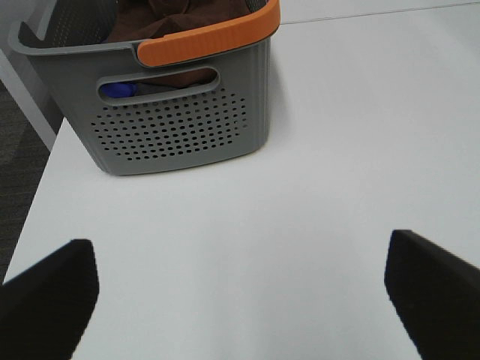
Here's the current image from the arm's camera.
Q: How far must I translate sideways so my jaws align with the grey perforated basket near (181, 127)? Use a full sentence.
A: Relative to the jaws, the side-to-side position of the grey perforated basket near (181, 127) is 6.1 centimeters left.
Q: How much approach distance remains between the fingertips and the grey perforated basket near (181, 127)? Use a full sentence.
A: Along the tool axis, the grey perforated basket near (181, 127) sits beyond the tool tip by 30.6 centimeters.
